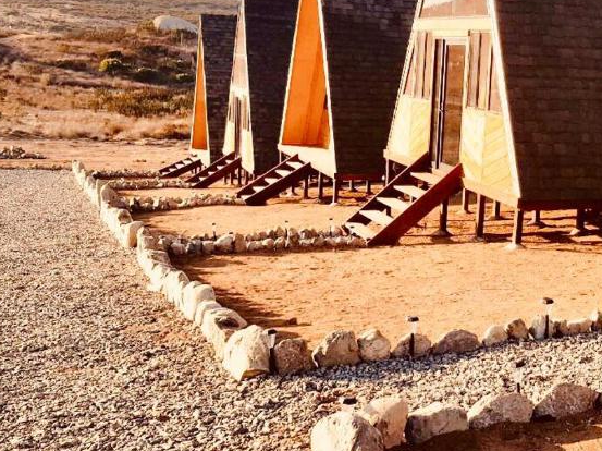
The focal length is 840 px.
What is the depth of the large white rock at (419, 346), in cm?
735.2
